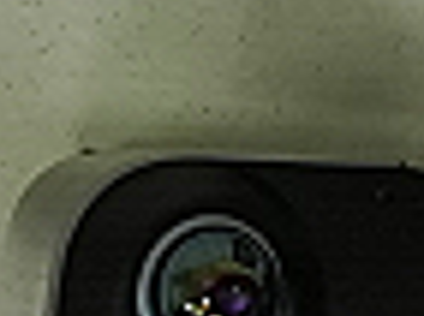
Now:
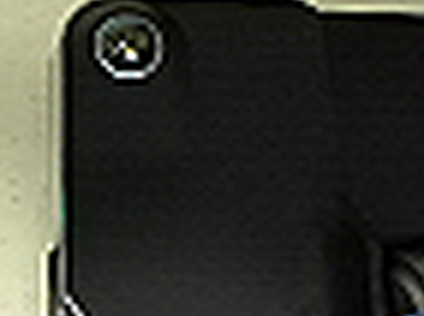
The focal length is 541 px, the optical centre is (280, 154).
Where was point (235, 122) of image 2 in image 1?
out of view
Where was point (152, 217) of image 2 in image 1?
out of view
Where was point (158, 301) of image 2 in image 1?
out of view
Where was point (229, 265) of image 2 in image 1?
out of view
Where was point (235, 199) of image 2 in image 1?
out of view
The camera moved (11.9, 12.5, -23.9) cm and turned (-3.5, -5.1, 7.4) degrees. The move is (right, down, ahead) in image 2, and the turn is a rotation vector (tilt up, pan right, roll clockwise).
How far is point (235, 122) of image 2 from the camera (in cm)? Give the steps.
Match in image 1: out of view, so can't triangulate
Depth ≈ 45.8 cm
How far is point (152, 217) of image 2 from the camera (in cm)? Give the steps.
Match in image 1: out of view, so can't triangulate
Depth ≈ 42.7 cm
